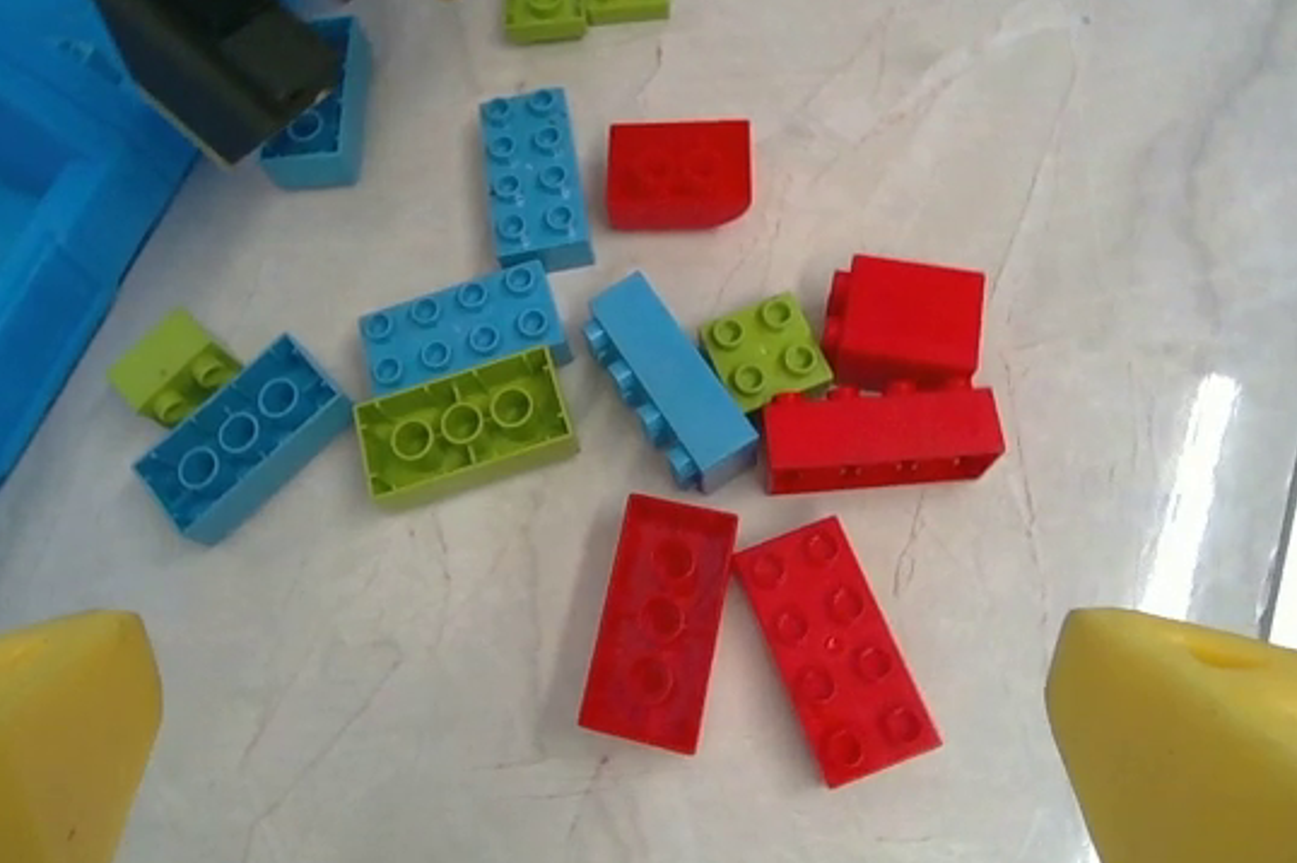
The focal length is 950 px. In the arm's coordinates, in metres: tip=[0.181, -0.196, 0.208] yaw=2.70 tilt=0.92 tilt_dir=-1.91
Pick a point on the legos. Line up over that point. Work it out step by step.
Legos: at (668, 382)
Spot straight below the gripper: (687, 730)
Offset right in the image ≈ 0.000 m
Offset up in the image ≈ 0.092 m
Image right, in the arm's axes = (cos(yaw), sin(yaw)) = (cos(2.70), sin(2.70)) = (-0.904, 0.427)
Image up, in the arm's axes = (-sin(yaw), cos(yaw)) = (-0.427, -0.904)
Move = offset right × image right + offset up × image up = 0.000 × (-0.904, 0.427) + 0.092 × (-0.427, -0.904) = (-0.039, -0.083) m
Target = tip + move = (0.181, -0.196) + (-0.039, -0.083) = (0.142, -0.279) m
Distance to move = √((-0.039)² + (-0.083)²) = 0.092 m
Lined up already (within 0.02 m)? 0.092 ≥ 0.02, so no
